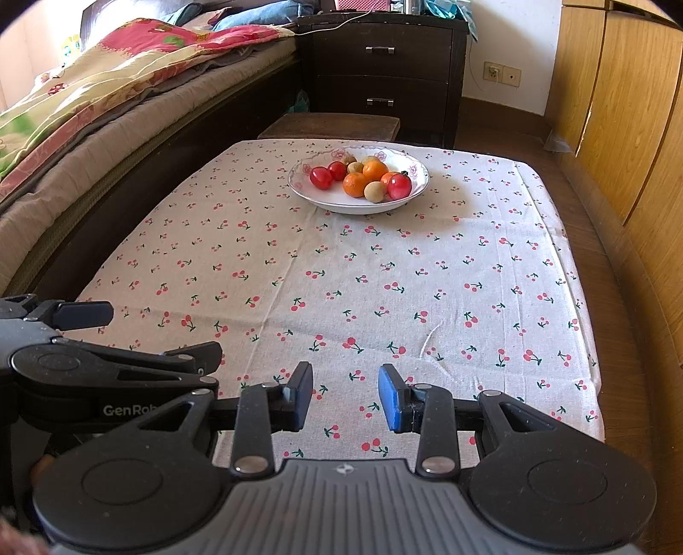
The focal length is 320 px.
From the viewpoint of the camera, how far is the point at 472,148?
105.4 cm

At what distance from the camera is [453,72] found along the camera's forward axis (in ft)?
2.639

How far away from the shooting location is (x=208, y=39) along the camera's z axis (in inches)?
24.93

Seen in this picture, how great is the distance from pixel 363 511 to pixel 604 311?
0.821 meters

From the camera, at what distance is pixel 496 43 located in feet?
3.017

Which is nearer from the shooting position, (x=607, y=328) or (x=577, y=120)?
(x=607, y=328)

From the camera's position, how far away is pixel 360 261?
0.332 metres

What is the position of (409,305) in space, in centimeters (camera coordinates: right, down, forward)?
(6.1, 0.8, 29.1)

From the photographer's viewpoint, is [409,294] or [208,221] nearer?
[409,294]

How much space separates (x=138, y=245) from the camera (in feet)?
1.191

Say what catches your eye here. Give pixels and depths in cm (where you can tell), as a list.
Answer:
- cherry-print tablecloth [342, 278]: 31.8 cm
- low wooden stool [333, 126]: 59.4 cm
- floral quilt [107, 86]
- dark dresser [384, 73]: 86.5 cm
- white floral plate [421, 171]: 40.2 cm

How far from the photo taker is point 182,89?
453mm

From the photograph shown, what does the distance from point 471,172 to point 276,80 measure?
679mm

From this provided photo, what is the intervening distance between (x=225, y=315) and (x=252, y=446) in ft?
0.811

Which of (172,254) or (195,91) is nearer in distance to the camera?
(172,254)

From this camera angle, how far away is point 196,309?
0.296 metres

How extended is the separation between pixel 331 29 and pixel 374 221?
0.868 meters

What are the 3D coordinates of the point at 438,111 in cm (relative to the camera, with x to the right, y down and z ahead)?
(32.5, -64.0, 93.0)
